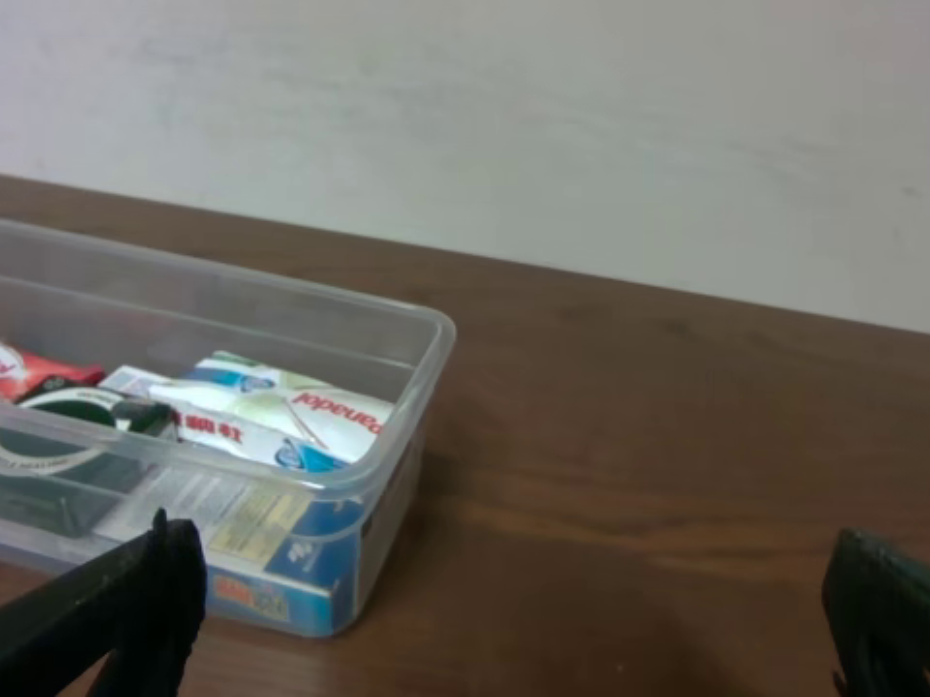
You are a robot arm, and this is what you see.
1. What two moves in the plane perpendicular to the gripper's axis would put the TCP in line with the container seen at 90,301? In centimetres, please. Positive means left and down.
23.7, 5.0
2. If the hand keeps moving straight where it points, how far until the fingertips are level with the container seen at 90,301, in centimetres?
25.2
